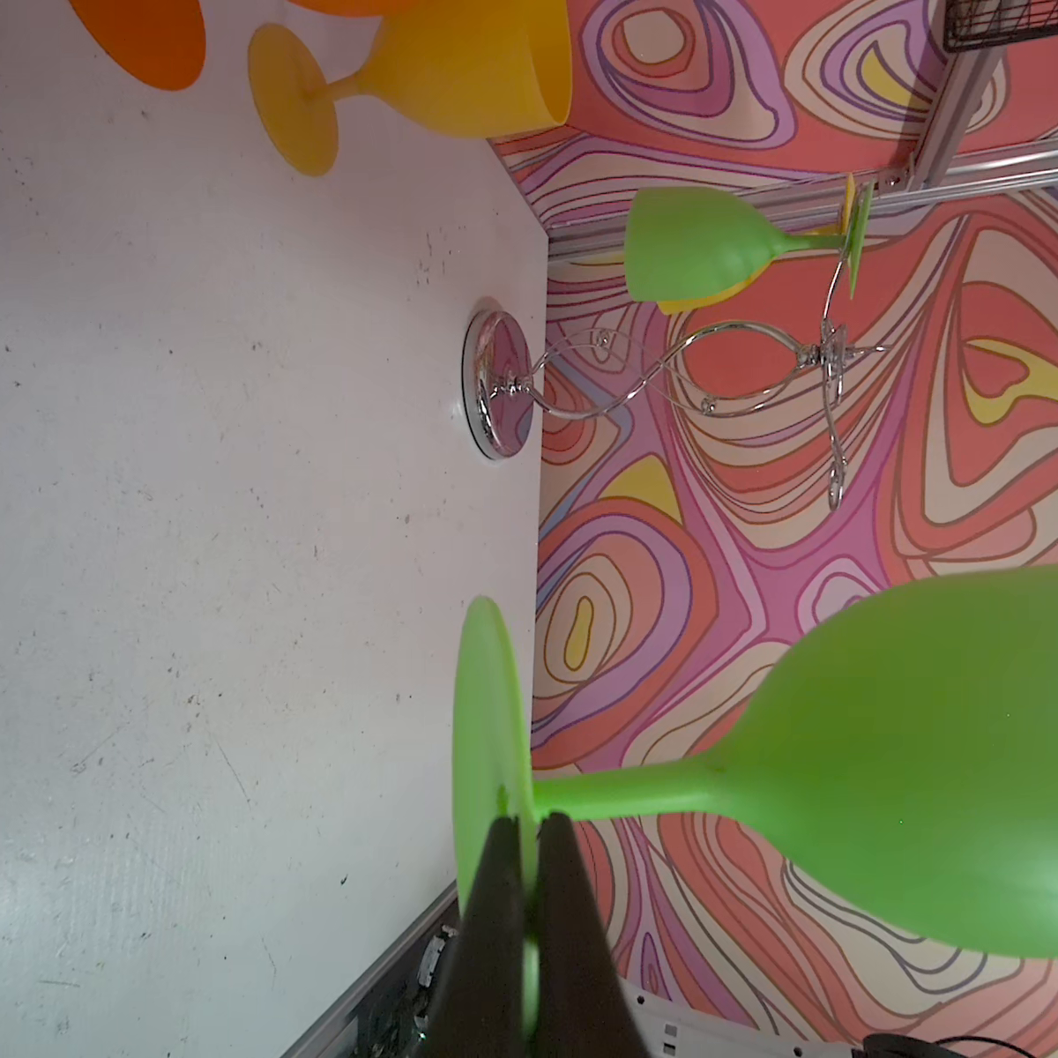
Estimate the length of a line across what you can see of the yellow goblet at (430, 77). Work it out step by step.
Actual size ~ 18.4 cm
Edges: (256, 105), (570, 56)
Size in the image = sqrt((570 - 256)**2 + (105 - 56)**2) = 318 px
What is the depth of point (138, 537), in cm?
28.0
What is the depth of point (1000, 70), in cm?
56.5
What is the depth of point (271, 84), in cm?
34.6
